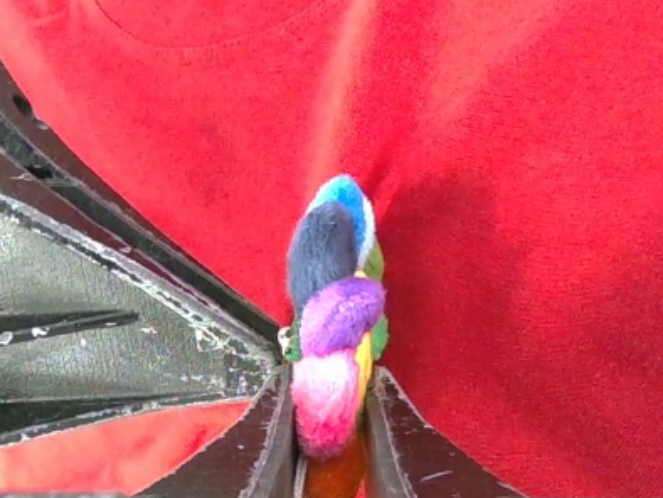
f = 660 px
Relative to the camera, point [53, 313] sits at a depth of 12.9 cm.
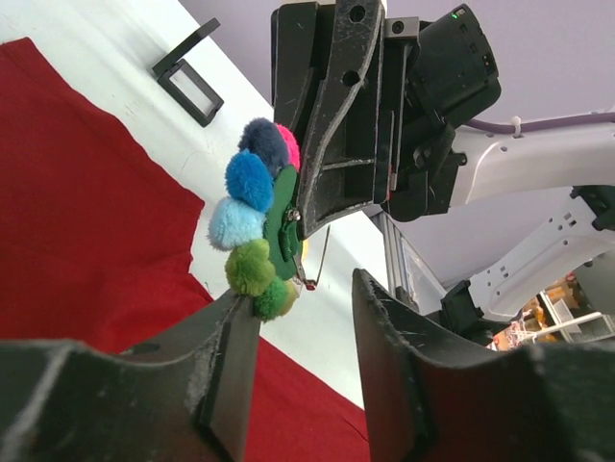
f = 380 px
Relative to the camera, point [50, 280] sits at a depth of 21.8 cm.
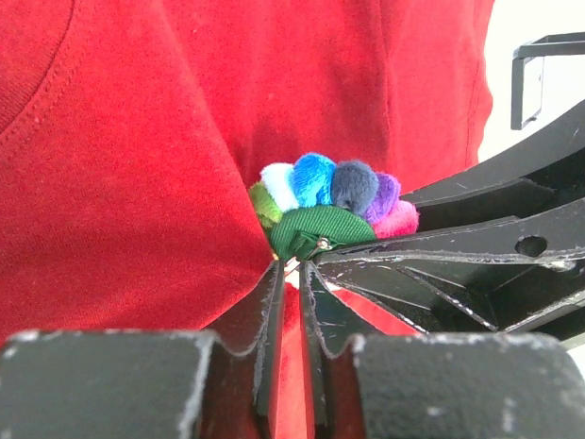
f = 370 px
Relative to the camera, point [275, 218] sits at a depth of 13.9 cm.
